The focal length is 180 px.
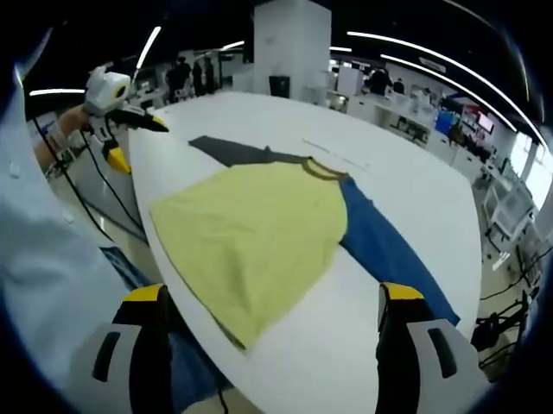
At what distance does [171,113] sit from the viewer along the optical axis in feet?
3.713

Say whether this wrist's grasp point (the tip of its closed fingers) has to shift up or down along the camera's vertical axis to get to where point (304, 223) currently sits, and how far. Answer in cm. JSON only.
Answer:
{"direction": "up", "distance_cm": 2.5}

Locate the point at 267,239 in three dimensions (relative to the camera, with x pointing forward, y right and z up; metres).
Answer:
(0.307, -0.010, -0.054)

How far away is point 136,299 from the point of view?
73 millimetres

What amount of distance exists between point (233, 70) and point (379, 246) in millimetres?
5183

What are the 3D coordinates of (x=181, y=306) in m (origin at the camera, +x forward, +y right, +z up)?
(0.215, -0.133, -0.145)

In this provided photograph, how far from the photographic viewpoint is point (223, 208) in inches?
14.32

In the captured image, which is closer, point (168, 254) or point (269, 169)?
point (168, 254)

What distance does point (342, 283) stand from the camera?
9.80 inches

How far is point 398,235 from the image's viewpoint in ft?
1.020

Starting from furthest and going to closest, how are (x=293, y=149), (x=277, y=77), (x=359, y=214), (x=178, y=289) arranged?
(x=277, y=77) > (x=293, y=149) > (x=359, y=214) > (x=178, y=289)

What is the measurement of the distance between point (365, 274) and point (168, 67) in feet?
19.473

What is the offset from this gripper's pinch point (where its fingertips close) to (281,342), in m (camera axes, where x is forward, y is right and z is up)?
(0.059, -0.001, -0.117)

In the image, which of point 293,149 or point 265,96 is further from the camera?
point 265,96

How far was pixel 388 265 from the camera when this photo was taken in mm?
263

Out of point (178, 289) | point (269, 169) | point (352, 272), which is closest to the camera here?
point (178, 289)

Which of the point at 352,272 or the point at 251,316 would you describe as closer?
the point at 251,316

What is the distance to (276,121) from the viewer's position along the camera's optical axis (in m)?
0.804

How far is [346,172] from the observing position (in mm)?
454

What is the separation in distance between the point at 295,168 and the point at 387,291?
0.425 meters

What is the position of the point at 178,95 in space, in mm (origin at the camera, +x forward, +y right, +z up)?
(3905, -2647, 3134)

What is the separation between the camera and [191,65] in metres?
3.493

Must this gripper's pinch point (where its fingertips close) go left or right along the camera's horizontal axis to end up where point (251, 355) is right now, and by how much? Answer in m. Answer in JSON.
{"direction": "left", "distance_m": 0.039}

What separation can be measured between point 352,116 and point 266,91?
5.234 feet

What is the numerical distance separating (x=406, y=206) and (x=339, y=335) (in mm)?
361

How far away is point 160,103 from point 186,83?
926mm

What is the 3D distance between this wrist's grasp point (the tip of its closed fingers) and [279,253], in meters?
0.160
